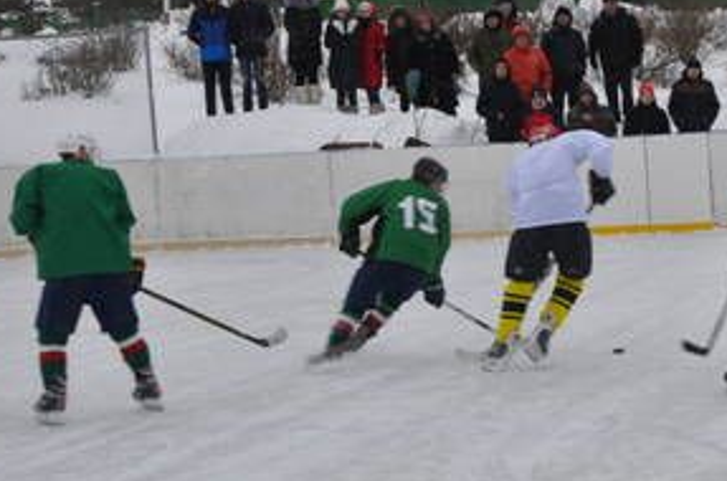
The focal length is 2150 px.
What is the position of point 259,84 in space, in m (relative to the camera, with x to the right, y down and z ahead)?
(-1.05, -1.58, 21.99)

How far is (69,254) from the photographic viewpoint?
9866 millimetres

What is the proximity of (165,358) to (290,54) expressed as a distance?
1066 cm

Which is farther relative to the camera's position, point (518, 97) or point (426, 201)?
point (518, 97)

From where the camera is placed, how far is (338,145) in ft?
67.0

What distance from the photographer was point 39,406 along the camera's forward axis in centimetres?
1000

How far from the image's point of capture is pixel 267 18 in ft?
70.8

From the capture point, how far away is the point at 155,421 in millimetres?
9859

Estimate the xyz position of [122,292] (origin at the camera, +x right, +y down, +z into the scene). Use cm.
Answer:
(-110, 24, 999)

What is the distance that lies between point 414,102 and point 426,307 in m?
7.38

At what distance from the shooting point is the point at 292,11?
22436 millimetres

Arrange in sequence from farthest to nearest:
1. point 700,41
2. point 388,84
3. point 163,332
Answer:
1. point 700,41
2. point 388,84
3. point 163,332

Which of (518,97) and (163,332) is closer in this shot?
(163,332)

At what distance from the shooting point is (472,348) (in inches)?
469

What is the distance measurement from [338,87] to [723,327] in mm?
10956

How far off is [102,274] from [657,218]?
958 centimetres

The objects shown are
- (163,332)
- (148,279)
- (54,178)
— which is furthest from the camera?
(148,279)

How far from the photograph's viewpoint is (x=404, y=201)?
1126 cm

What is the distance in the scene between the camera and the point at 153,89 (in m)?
21.1

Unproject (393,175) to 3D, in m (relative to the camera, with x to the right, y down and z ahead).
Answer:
(0.28, -0.59, 19.55)

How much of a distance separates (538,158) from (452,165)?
816 cm

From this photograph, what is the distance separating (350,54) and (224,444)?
13.5 metres

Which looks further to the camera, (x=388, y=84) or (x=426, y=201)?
(x=388, y=84)
